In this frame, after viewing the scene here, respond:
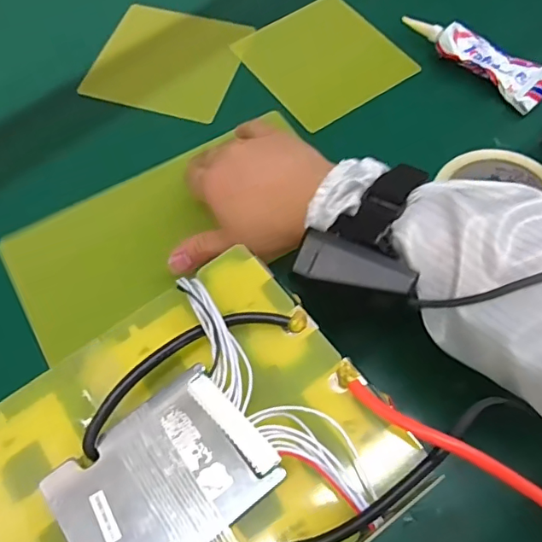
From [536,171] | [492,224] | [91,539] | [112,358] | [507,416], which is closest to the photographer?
[91,539]

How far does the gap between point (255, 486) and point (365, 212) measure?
180 millimetres

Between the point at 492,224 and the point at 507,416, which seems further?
the point at 507,416

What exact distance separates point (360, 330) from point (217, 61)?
0.315 metres

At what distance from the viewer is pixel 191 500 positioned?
19.5 cm

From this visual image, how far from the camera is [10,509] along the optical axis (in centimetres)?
20.7

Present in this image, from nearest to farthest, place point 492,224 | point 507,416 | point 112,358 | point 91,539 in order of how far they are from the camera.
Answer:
point 91,539
point 112,358
point 492,224
point 507,416

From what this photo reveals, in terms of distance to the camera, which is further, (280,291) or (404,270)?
(404,270)

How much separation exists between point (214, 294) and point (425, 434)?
0.375 ft

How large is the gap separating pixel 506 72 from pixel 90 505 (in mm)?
494

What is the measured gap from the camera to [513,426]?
0.355 m

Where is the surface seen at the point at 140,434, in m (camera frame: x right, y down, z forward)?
(-0.054, 0.068, 0.208)

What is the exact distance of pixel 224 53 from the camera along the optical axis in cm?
53.5

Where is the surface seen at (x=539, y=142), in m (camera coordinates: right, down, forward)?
(0.242, -0.113, 0.469)

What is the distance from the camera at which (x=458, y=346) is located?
306mm

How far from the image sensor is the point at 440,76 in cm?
51.4

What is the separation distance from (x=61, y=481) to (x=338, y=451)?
0.370 ft

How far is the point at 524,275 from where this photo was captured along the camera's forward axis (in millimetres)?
275

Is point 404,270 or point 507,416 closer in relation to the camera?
point 404,270

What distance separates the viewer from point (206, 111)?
19.87 inches

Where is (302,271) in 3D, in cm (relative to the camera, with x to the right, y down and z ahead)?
(1.8, 0.1, 29.6)

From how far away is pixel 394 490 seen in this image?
20.1 centimetres

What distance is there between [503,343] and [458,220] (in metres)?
0.072
